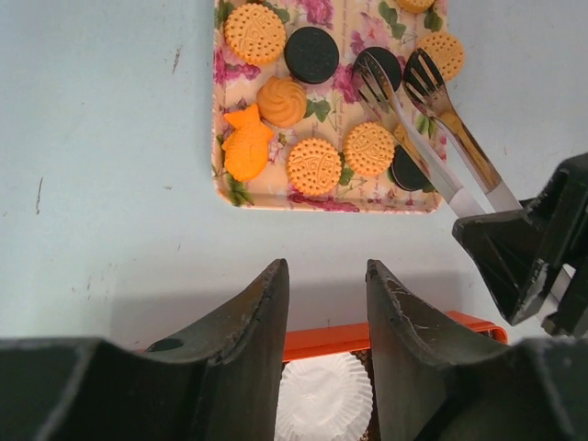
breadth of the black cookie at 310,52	5cm
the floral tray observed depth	36cm
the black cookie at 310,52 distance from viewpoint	33cm
